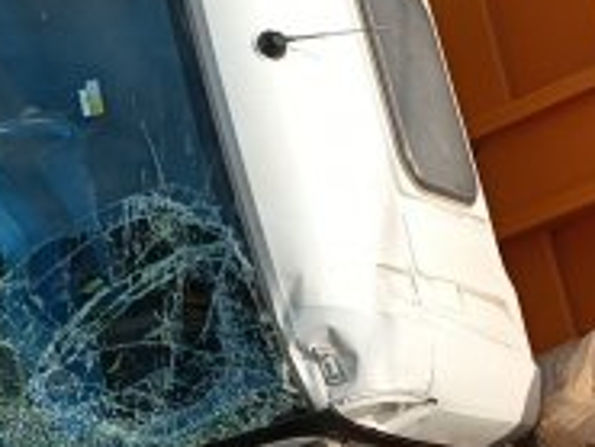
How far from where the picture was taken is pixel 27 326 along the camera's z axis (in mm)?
4084

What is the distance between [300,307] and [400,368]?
24cm

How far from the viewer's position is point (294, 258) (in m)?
3.98

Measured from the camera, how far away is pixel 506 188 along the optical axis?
526cm

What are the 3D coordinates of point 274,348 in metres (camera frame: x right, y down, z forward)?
(-0.04, 0.23, 3.98)

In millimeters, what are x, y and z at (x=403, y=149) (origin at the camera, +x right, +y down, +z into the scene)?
(216, -151, 4402)

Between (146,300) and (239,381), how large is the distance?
24 cm

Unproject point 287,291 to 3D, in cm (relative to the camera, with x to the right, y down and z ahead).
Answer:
(-2, 12, 398)

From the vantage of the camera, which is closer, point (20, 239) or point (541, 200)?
point (20, 239)

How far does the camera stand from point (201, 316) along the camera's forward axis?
159 inches

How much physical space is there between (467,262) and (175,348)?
0.79m

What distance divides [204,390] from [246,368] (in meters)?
0.10

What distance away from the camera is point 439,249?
4.41m

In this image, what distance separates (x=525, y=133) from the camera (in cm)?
523

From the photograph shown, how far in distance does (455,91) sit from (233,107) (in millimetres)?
1219

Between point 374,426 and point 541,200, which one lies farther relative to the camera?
point 541,200

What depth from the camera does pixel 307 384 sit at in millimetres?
3937

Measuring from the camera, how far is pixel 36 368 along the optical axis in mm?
4072

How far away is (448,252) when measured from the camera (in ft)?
14.6

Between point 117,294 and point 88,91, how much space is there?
41cm

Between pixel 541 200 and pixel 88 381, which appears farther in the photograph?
pixel 541 200
